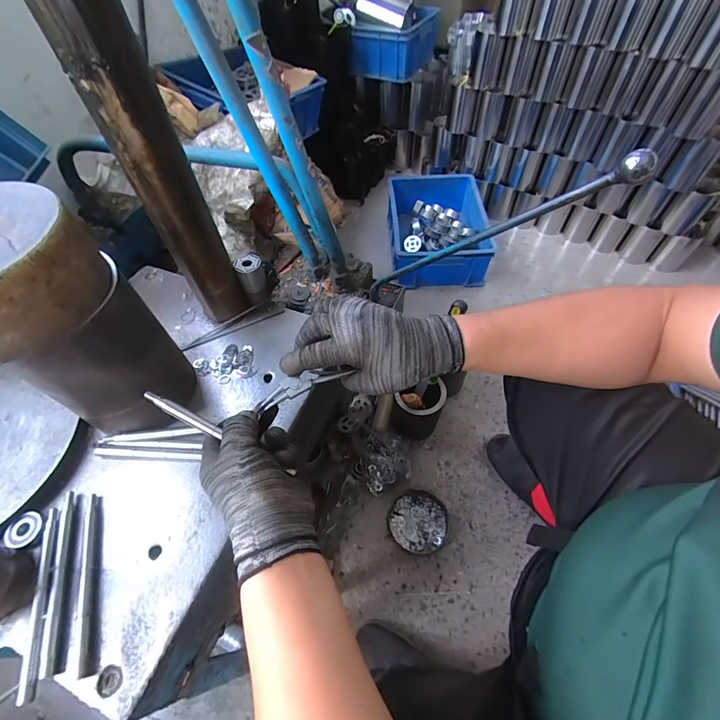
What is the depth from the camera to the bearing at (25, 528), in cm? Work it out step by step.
Edge pixels: (5, 547), (42, 516)
Real span across the line of sight ≈ 5.1 cm
Span in pixels = sqrt((42 - 5)^2 + (547 - 516)^2) = 48 px
Focal length ≈ 370 px
Depth = focal length * real span / span in pixels = 370 * 5.1 / 48 = 39.3 cm
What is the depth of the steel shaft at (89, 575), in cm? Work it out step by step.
Edge pixels: (91, 494), (84, 678)
Real span across the line of sight ≈ 18.2 cm
Span in pixels = sqrt((91 - 84)^2 + (678 - 494)^2) = 184 px
Depth = focal length * real span / span in pixels = 370 * 18.2 / 184 = 36.6 cm
